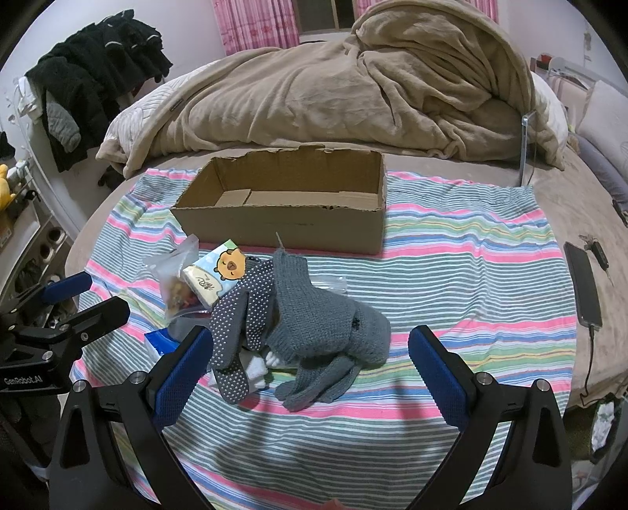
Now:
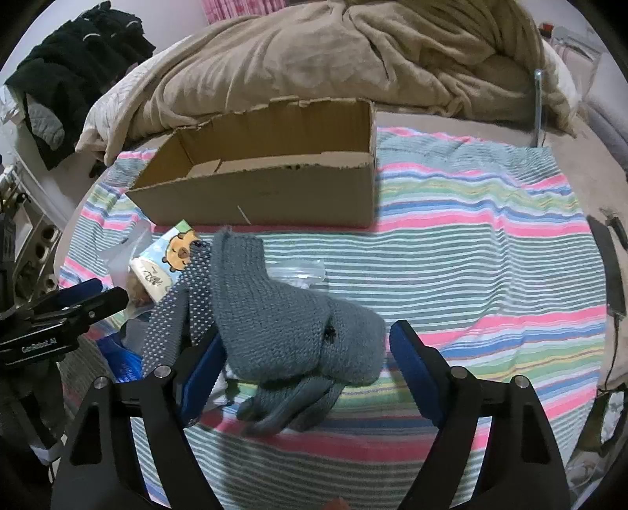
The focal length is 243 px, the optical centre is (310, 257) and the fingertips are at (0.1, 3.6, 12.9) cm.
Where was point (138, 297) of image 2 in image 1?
[183, 300]
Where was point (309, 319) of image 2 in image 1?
[344, 312]
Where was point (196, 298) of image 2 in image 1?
[254, 298]
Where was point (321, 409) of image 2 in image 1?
[344, 385]
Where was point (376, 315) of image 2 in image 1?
[384, 317]
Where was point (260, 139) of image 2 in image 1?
[288, 176]
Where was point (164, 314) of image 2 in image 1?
[226, 310]
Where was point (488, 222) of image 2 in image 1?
[470, 252]
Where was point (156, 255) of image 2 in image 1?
[208, 266]
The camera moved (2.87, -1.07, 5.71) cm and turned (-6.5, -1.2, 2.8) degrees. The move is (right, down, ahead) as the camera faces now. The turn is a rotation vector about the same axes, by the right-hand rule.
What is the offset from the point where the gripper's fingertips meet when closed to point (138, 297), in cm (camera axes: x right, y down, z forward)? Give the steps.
In image 1: (183, 300)
Lens distortion: too large to triangulate
Estimated depth ~ 17.7 cm
Right of the camera ~ -15.6 cm
Down from the camera ~ 3.7 cm
From the fingertips = (right, down, depth) - fingertips = (-15.6, 3.7, 17.7) - (0.1, 3.6, 12.9) = (-15.7, 0.1, 4.8) cm
Between the fingers? no
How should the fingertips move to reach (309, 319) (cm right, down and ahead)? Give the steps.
In image 1: (344, 312)
Lens distortion: small
With the camera's turn undone = (344, 312) rotated by (6.5, 1.2, -2.8) degrees = (350, 282)
Disparity in x = 350 - 309 = 41 px
Pixels from centre = 350 - 310 = 40 px
Depth = (focal length * move right - pixels from centre * move ahead) / disparity = (243 * 2.87 - 40 * 5.71) / 41 = (697.41 - 228.4) / 41 = 469.01 / 41 = 11.4 cm
Right of the camera = (x - centre x) * depth / focal length = (309 - 310) * 11.4 / 243 = 0.0 cm
Down from the camera = (y - centre y) * depth / focal length = (319 - 257) * 11.4 / 243 = 2.9 cm
From the fingertips = (right, down, depth) - fingertips = (0.0, 2.9, 11.4) - (0.1, 3.6, 12.9) = (-0.1, -0.7, -1.5) cm
Between the fingers? maybe
